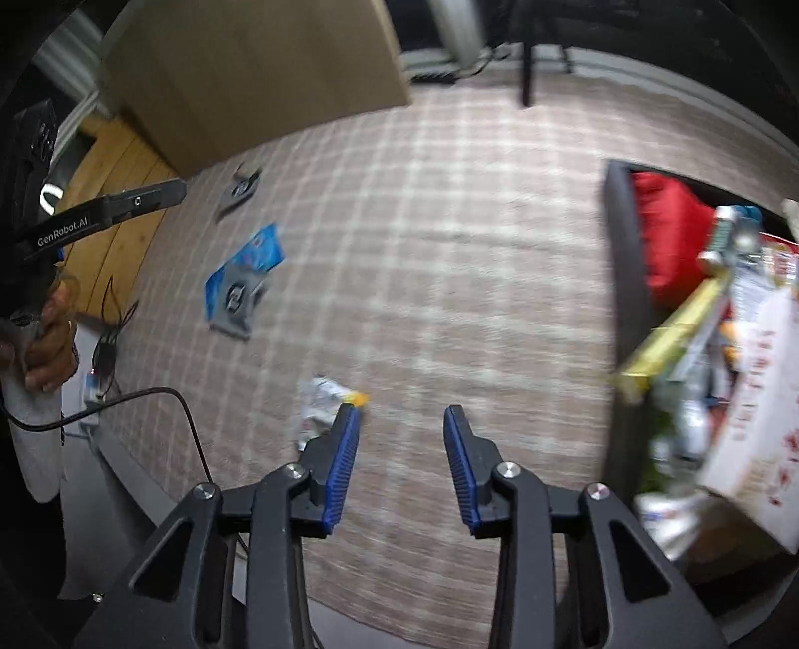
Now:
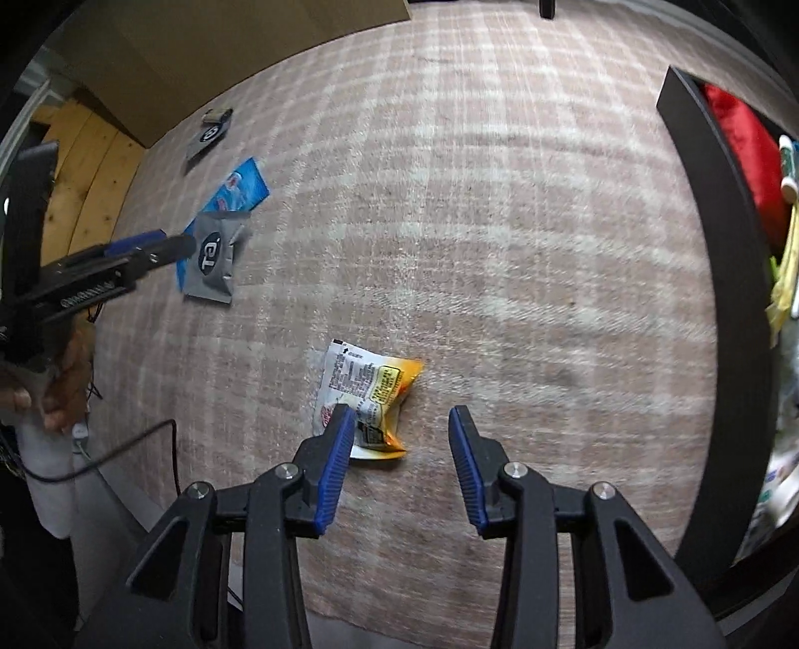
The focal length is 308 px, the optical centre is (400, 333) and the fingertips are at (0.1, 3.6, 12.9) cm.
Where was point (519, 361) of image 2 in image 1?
[433, 402]
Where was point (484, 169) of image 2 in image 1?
[432, 262]
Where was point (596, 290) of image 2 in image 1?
[498, 357]
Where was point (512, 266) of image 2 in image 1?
[438, 337]
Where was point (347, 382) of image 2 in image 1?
[320, 403]
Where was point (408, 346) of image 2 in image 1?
[361, 385]
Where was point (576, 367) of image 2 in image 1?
[474, 410]
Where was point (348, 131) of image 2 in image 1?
[345, 217]
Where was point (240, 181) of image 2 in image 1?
[262, 244]
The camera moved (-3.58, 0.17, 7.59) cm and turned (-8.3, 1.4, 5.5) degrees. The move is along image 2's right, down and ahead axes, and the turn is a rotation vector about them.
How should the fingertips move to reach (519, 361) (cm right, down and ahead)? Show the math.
Same point in image 1: (433, 402)
Lens distortion: small
Corrected for the turn = (433, 402) rotated by (8.3, -1.4, -5.5) degrees = (429, 353)
Disparity in x = 429 - 519 = -90 px
Pixels from centre = 429 - 400 = 29 px
Depth = (focal length × move right - pixels from centre × move ahead) / disparity = (308 × (-3.58) - 29 × 7.59) / (-90) = (-1102.64 - 220.11) / (-90) = -1322.75 / (-90) = 14.7 cm
Right of the camera ≈ 6.0 cm
Down from the camera ≈ 1.4 cm
Offset = (right, down, depth) - fingertips = (6.0, 1.4, 14.7) - (0.1, 3.6, 12.9) = (5.9, -2.2, 1.8) cm
Between the fingers? no
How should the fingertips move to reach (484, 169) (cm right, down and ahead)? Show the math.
Same point in image 1: (432, 262)
Lens distortion: too large to triangulate
Estimated depth ≈ 15.7 cm
Right of the camera ≈ 5.0 cm
Down from the camera ≈ -9.6 cm
Offset = (right, down, depth) - fingertips = (5.0, -9.6, 15.7) - (0.1, 3.6, 12.9) = (4.9, -13.2, 2.8) cm
Between the fingers? no
